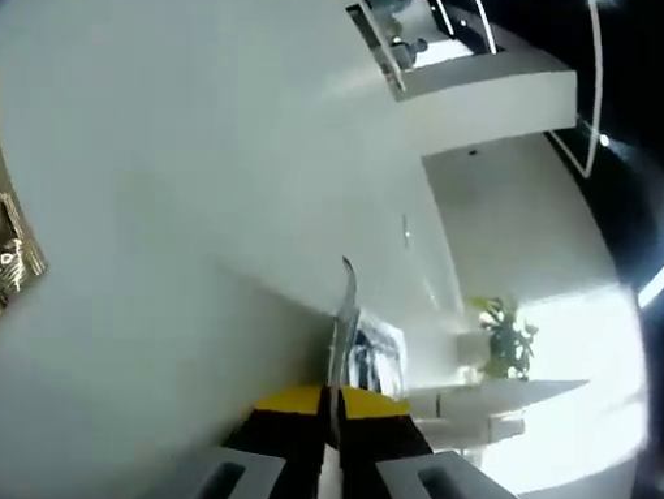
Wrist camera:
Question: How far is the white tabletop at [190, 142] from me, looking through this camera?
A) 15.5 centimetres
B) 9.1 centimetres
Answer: B) 9.1 centimetres

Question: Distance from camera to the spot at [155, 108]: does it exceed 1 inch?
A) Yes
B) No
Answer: A) Yes

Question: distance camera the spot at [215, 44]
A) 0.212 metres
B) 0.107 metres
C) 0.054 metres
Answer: B) 0.107 metres

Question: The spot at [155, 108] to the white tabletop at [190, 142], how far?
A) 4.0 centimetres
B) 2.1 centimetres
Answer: B) 2.1 centimetres

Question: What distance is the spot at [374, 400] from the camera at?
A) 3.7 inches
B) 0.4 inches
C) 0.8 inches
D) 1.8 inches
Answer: A) 3.7 inches

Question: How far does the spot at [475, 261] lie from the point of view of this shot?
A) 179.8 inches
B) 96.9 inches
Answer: B) 96.9 inches

